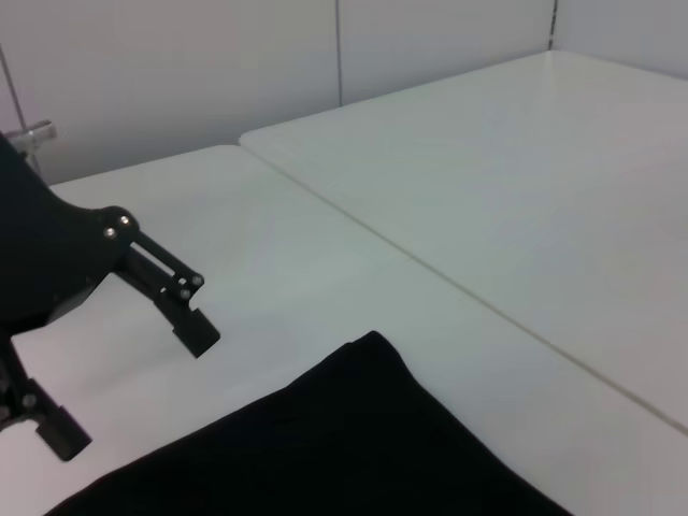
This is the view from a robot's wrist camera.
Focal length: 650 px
Q: Guess how far the surface at (412, 57) is from the lens. Answer in centimeters. Answer in JSON.
A: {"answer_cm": 96.0}
Q: Could you estimate how far the surface at (591, 258) is from the camera (centimeters)? Answer in JSON.
A: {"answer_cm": 55.0}
Q: Straight-line distance, the surface at (605, 234) to the surface at (427, 140) (centimeters)? Answer in JSON.
A: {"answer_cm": 27.3}
Q: From the camera, how far is the surface at (605, 234) (centimeters)? Answer in JSON.
A: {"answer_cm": 58.3}
Q: How big is the depth gap between the surface at (427, 140) and the surface at (383, 346) (centimeters)? Answer in JSON.
A: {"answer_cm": 33.7}
Q: Compute the depth of the surface at (353, 39) in camera coordinates. Answer in centimeters. Answer in JSON.
A: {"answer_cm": 89.4}
Q: how far away is the surface at (383, 346) from the surface at (412, 57)
Answer in centimeters. Answer in JSON.
A: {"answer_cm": 62.8}
Q: Find the real distance, not the image one, between the surface at (591, 258) and the surface at (353, 39). Answer in centimeters. Answer in JSON.
A: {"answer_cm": 49.8}
